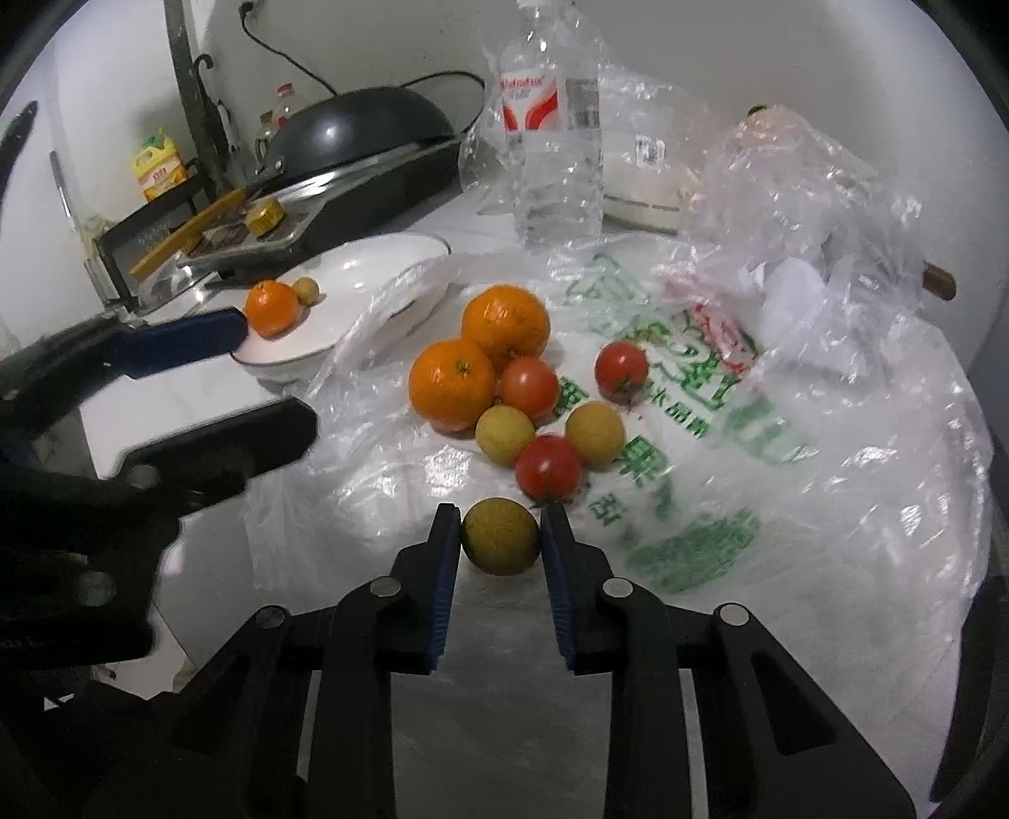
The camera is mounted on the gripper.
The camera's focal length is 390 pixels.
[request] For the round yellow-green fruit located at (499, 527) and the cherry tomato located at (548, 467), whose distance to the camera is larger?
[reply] cherry tomato
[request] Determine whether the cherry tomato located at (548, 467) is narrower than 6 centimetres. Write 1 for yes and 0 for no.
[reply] 1
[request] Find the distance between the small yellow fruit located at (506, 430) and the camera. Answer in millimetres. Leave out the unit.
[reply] 155
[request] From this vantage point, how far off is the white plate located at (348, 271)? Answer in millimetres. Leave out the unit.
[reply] 308
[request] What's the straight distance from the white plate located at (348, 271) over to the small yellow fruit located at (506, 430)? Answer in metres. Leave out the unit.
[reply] 0.243
